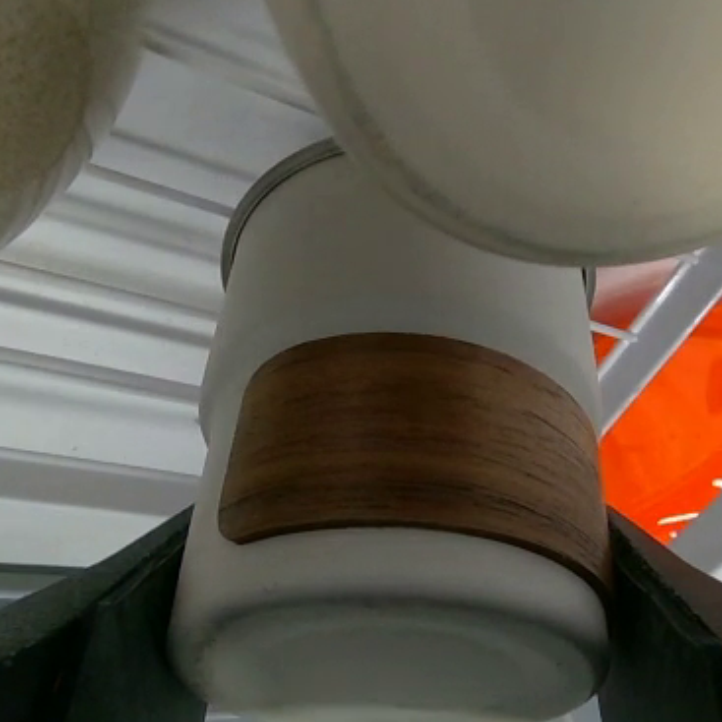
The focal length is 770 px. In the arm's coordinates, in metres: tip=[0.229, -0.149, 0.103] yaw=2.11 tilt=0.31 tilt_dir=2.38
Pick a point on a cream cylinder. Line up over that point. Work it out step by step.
Cream cylinder: at (390, 624)
Spot straight below the gripper: (407, 515)
Gap right in the picture ~ -0.012 m
Gap up in the picture ~ 0.036 m (as if seen from straight overhead; perspective puts the point's pixel below the landing spot)
Picture right, in the arm's axes = (cos(yaw), sin(yaw)) = (cos(2.11), sin(2.11)) = (-0.513, 0.858)
Picture up, in the arm's axes = (-sin(yaw), cos(yaw)) = (-0.858, -0.513)
Move = gap right * picture right + gap up * picture up = -0.012 * (-0.513, 0.858) + 0.036 * (-0.858, -0.513) = (-0.025, -0.029) m
New position = tip + move = (0.229, -0.149) + (-0.025, -0.029) = (0.204, -0.178) m
Distance to move = sqrt((-0.025)**2 + (-0.029)**2) = 0.038 m
Lined up before moving (within 0.02 m)? 0.038 >= 0.02, so no
